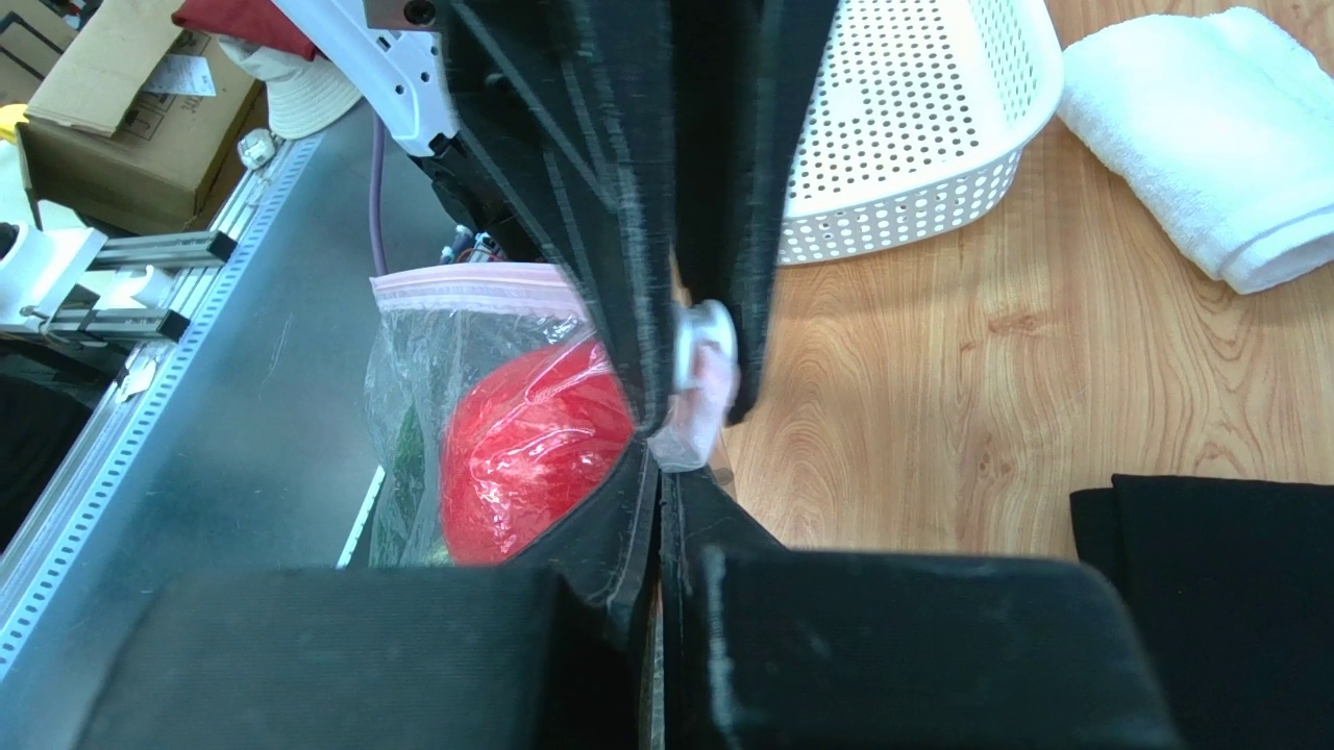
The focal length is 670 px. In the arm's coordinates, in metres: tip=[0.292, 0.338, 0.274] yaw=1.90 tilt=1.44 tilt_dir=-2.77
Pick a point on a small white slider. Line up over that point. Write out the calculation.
Small white slider: at (705, 336)
Where the gripper would land: (818, 642)
Offset right in the image ≈ 0.023 m, ignoring height (the point only appears left of the landing spot because of the viewpoint)
Offset up in the image ≈ 0.000 m
Image right, in the arm's axes = (cos(yaw), sin(yaw)) = (cos(1.90), sin(1.90)) = (-0.323, 0.946)
Image up, in the arm's axes = (-sin(yaw), cos(yaw)) = (-0.946, -0.323)
Move = offset right * image right + offset up * image up = 0.023 * (-0.323, 0.946) + 0.000 * (-0.946, -0.323) = (-0.007, 0.022) m
Goal = tip + move = (0.292, 0.338) + (-0.007, 0.022) = (0.285, 0.360) m
Distance to move = sqrt((-0.007)^2 + 0.022^2) = 0.023 m
Lined up to begin with (within 0.02 m)? 0.023 >= 0.02, so no
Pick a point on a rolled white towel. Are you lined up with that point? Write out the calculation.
Rolled white towel: at (1221, 133)
Where the gripper would land: (818, 642)
Offset right in the image ≈ 0.243 m
Offset up in the image ≈ 0.220 m
Image right, in the arm's axes = (cos(yaw), sin(yaw)) = (cos(1.90), sin(1.90)) = (-0.323, 0.946)
Image up, in the arm's axes = (-sin(yaw), cos(yaw)) = (-0.946, -0.323)
Move = offset right * image right + offset up * image up = 0.243 * (-0.323, 0.946) + 0.220 * (-0.946, -0.323) = (-0.287, 0.159) m
Goal = tip + move = (0.292, 0.338) + (-0.287, 0.159) = (0.005, 0.497) m
Distance to move = sqrt((-0.287)^2 + 0.159^2) = 0.328 m
Lined up (within 0.02 m)? 0.328 >= 0.02, so no
